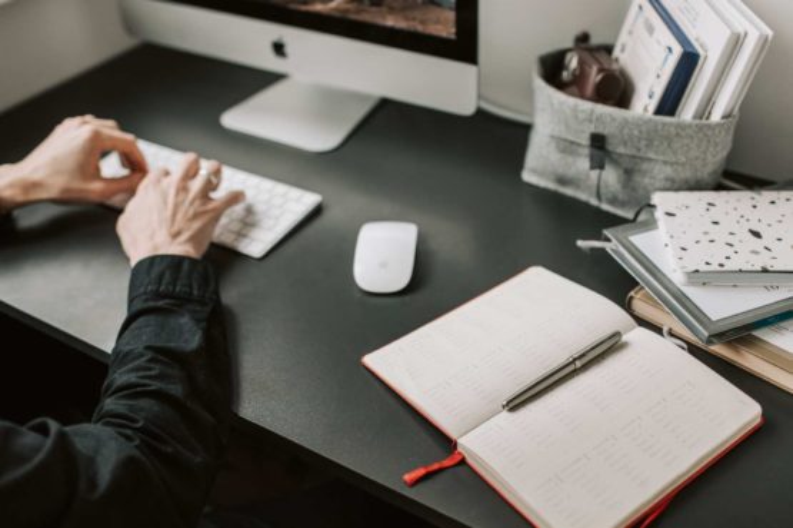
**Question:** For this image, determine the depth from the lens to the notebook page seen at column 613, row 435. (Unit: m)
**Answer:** 0.939 m

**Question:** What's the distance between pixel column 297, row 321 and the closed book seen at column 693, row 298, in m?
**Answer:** 0.368 m

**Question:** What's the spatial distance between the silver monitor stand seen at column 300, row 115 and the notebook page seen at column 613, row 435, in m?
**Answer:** 0.630 m

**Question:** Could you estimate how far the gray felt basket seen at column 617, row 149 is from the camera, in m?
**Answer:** 1.133 m

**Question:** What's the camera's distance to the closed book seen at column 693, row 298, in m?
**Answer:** 1.015 m

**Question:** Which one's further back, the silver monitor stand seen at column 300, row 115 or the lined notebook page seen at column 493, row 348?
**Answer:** The silver monitor stand

